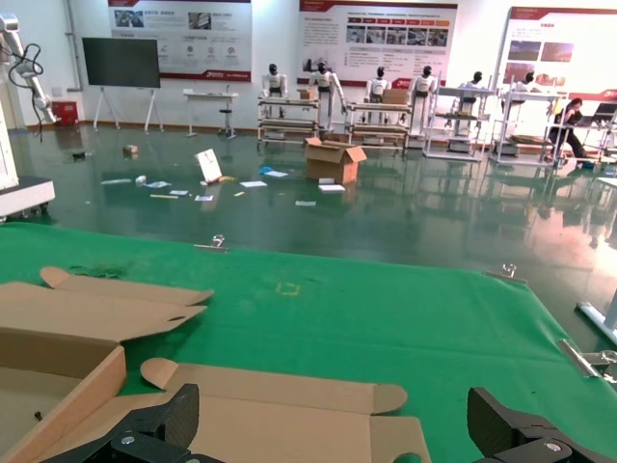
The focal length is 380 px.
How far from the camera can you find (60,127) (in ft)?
21.708

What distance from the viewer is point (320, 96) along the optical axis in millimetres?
6003

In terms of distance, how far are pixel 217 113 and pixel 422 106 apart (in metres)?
3.392

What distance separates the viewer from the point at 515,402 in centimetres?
42.8

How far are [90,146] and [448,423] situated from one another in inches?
253.11

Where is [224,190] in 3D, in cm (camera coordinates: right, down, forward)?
(-92.8, -46.7, 406.3)

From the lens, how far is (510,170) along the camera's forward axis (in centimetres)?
544.0

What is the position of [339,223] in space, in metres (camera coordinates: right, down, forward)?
(0.259, -0.095, 3.356)

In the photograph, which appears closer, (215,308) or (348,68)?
(215,308)

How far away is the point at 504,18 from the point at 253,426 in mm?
6599

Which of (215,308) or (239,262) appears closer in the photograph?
(215,308)

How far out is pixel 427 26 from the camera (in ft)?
18.524

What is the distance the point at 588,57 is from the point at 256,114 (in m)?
4.922

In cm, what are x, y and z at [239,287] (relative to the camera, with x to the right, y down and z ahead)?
(-12.3, 9.4, 65.6)

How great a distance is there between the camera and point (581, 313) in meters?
2.155

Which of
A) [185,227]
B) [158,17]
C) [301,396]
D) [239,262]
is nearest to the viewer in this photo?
[301,396]

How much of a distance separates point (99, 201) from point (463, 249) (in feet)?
10.737

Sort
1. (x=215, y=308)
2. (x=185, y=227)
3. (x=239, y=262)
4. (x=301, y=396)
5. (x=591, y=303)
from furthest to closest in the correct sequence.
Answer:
(x=185, y=227)
(x=591, y=303)
(x=239, y=262)
(x=215, y=308)
(x=301, y=396)

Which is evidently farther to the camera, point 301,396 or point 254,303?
point 254,303

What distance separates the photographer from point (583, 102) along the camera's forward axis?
5.285 meters

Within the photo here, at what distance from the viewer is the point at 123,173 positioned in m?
4.451

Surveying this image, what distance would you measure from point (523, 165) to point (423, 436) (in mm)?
6225

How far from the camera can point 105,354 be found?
0.424 meters
